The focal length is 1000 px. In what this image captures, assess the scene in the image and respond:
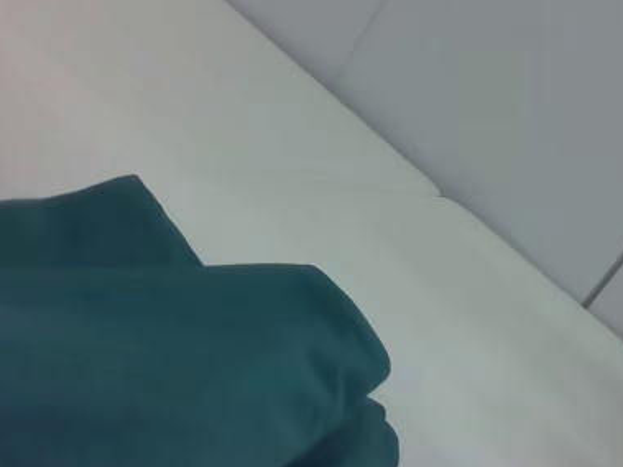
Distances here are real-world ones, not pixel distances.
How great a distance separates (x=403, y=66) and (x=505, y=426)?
1.788ft

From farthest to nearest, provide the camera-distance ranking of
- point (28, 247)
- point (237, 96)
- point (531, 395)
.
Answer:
point (237, 96) > point (531, 395) > point (28, 247)

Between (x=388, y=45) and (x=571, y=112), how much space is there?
0.225m

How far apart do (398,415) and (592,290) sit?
1.499ft

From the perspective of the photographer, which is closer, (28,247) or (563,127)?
(28,247)

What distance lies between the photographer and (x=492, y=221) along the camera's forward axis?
100.9cm

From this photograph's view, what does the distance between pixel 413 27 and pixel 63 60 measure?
0.452 meters

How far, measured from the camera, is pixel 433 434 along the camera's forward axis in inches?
21.72

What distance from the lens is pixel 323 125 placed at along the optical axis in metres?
0.980

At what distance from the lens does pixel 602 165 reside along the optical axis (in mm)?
939

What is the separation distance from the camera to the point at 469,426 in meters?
0.586

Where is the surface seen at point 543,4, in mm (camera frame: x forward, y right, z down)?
(973, 225, -223)

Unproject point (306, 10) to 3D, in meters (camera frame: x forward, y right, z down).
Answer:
(1.143, -0.005, -0.254)

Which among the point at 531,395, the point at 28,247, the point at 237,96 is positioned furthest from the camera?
the point at 237,96

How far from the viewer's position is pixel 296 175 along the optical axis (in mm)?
804

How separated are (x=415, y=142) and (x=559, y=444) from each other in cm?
48.6

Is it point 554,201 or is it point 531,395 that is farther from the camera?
point 554,201

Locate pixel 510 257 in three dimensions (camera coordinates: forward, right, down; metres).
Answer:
(0.956, 0.191, 0.023)

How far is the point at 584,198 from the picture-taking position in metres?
0.950

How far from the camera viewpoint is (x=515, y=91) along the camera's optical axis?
0.992 m

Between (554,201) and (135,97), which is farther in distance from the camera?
(554,201)

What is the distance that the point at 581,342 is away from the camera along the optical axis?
84.9 centimetres

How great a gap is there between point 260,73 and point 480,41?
22.6 centimetres
